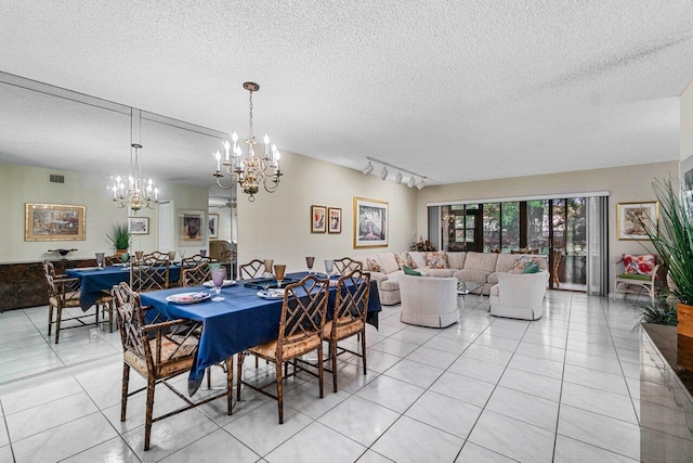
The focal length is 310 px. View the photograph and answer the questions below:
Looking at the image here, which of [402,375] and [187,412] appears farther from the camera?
[402,375]

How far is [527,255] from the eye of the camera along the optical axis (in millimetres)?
6555

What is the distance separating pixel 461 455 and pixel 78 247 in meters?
3.97

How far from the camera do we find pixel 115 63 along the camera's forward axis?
2432 millimetres

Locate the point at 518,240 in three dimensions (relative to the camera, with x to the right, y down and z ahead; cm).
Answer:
(418, 21, 759)

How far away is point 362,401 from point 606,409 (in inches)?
70.5

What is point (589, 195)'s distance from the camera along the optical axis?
6.43 meters

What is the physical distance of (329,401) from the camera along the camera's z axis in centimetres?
241

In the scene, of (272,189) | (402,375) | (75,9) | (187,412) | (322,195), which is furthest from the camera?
(322,195)

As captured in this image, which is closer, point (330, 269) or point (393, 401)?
point (393, 401)

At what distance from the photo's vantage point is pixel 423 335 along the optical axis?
394cm

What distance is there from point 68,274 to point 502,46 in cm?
459

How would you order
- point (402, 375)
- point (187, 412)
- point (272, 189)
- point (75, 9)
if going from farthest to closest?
point (272, 189) > point (402, 375) > point (187, 412) > point (75, 9)

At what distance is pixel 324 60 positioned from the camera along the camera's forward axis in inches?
94.7

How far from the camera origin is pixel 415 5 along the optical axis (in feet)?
6.03

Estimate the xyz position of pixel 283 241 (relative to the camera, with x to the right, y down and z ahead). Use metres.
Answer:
(-0.98, 0.15, 4.83)

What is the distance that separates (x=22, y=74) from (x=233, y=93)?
1679 mm

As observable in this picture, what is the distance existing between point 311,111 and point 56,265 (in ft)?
10.2

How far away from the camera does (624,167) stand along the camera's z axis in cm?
617

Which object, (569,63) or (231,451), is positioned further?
(569,63)

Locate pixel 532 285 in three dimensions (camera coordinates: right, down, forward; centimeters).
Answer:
(270, 79, 454)

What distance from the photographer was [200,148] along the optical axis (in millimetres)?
3967

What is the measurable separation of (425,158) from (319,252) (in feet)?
8.22
